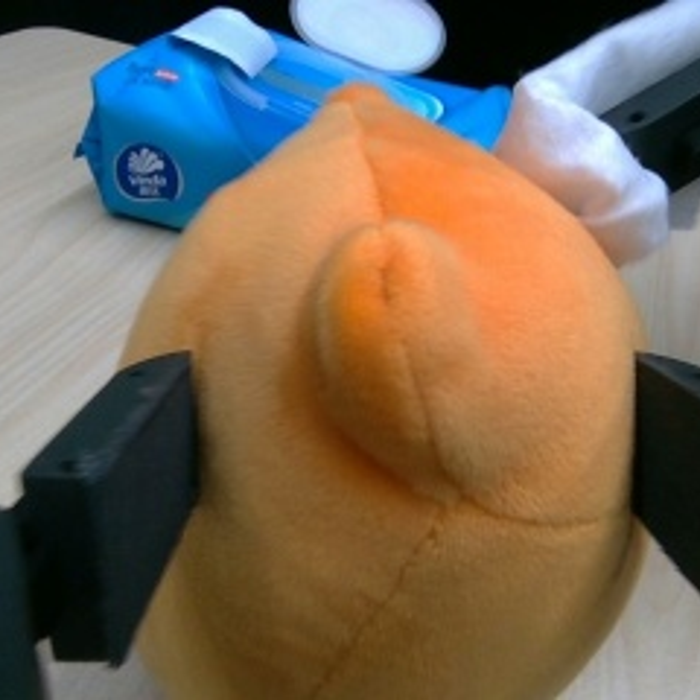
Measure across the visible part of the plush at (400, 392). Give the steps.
Real size ~ 6.1 cm
Endpoints: (196, 392), (631, 392)
Size in the image = 631 - 196 = 435 px
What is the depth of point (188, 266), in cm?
9.6
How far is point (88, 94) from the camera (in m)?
0.43
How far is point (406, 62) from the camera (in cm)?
35.1
